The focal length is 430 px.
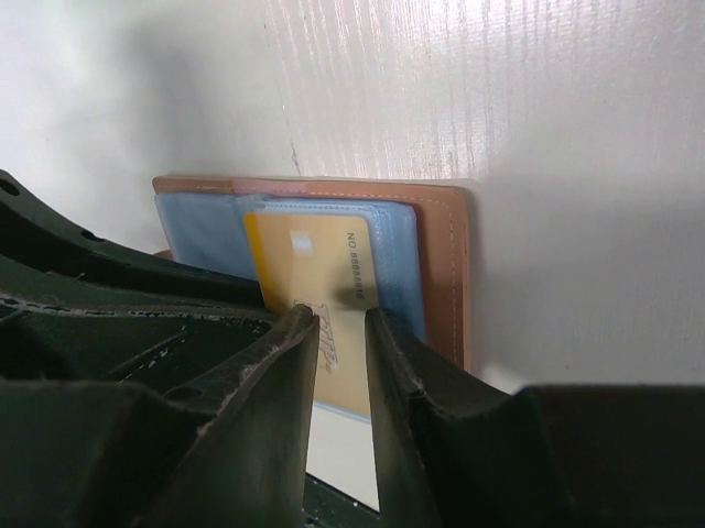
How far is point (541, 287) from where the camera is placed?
4.62 inches

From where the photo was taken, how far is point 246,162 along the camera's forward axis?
16.6 centimetres

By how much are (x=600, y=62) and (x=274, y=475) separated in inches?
3.99

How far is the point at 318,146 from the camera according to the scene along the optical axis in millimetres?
142

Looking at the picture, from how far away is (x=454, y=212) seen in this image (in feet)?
0.39

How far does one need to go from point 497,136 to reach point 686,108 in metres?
0.04

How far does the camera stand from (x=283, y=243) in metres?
0.16

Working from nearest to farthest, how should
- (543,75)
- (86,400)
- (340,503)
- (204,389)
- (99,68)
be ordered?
(86,400)
(204,389)
(543,75)
(99,68)
(340,503)

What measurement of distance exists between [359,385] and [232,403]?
0.11m

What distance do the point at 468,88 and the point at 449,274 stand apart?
0.167 feet

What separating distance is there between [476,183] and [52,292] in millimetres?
133

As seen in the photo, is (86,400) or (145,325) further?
(145,325)

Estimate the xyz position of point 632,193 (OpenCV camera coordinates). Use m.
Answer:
(0.063, -0.015, 0.095)

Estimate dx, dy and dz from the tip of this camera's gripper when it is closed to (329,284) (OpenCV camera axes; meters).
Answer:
(-0.004, -0.010, 0.004)

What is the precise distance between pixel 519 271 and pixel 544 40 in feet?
0.19

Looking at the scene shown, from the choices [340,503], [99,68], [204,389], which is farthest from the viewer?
[340,503]

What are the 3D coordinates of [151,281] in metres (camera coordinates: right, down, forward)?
(-0.078, 0.008, 0.170)

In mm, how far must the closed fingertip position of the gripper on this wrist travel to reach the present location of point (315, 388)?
55

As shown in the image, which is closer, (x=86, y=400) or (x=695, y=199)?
(x=86, y=400)

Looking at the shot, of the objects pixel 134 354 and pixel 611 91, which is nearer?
pixel 611 91

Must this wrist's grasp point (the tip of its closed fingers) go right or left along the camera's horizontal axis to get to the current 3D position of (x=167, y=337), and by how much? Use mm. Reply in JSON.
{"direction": "left", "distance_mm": 62}

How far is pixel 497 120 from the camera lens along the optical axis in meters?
0.10

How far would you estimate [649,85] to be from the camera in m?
0.09

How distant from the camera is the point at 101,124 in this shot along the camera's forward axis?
22.0 centimetres

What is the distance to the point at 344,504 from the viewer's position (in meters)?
0.25

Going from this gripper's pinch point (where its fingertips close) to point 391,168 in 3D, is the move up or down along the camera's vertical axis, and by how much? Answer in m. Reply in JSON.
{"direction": "up", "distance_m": 0.046}

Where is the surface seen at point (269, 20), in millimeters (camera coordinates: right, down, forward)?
(-25, -74, 132)
